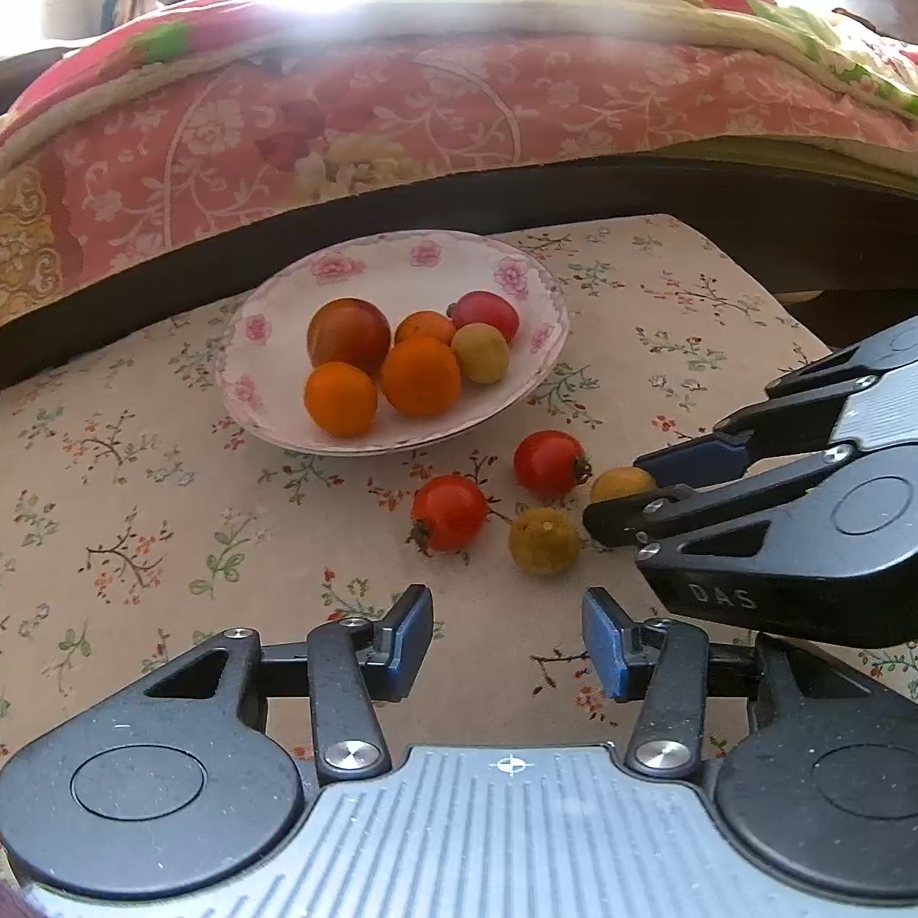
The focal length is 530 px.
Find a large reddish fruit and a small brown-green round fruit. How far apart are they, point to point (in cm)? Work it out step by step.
Large reddish fruit: at (486, 307), depth ≈ 25.2 cm
Small brown-green round fruit: at (478, 345), depth ≈ 23.4 cm
Difference in the image plane ≈ 2.4 cm
Depth difference = 25.2 − 23.4 = 1.8 cm
Distance = √(difference in the image plane² + depth difference²) = √(2.4² + 1.8²) = 3.0 cm
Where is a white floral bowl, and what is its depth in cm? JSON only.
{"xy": [407, 272], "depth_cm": 30.5}
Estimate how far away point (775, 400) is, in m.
0.163
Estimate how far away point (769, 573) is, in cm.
9.3
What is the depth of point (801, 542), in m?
0.094
